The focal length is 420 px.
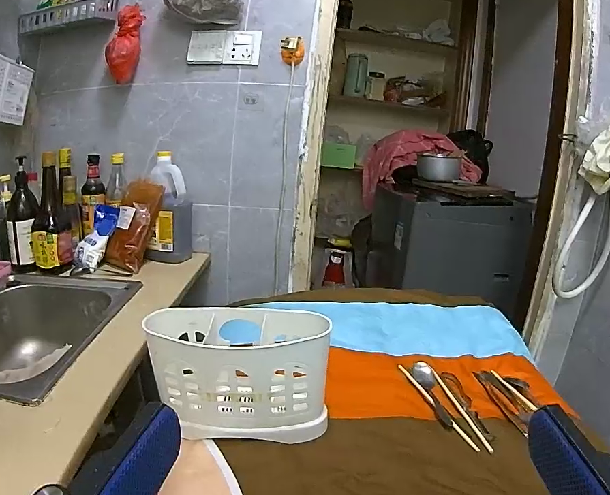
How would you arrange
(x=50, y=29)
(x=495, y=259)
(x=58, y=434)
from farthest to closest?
(x=495, y=259), (x=50, y=29), (x=58, y=434)

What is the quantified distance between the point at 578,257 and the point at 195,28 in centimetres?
117.8

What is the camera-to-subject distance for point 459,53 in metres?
2.003

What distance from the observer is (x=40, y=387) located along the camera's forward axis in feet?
1.438

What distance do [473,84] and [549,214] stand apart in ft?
4.060

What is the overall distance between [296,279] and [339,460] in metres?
0.692

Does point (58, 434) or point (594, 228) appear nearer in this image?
point (58, 434)

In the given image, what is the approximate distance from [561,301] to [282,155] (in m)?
0.879

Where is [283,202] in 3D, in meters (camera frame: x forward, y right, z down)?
(1.003, -0.053, -0.107)

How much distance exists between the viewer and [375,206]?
5.972ft

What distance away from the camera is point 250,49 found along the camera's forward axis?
899mm

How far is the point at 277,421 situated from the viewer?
398mm

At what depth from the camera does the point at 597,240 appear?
98.2 centimetres

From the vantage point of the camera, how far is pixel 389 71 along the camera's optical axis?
2.165 metres

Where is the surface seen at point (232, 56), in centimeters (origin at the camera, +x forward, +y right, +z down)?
(90.2, -17.7, -44.6)

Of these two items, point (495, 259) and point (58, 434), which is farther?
point (495, 259)

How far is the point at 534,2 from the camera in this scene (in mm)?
1374
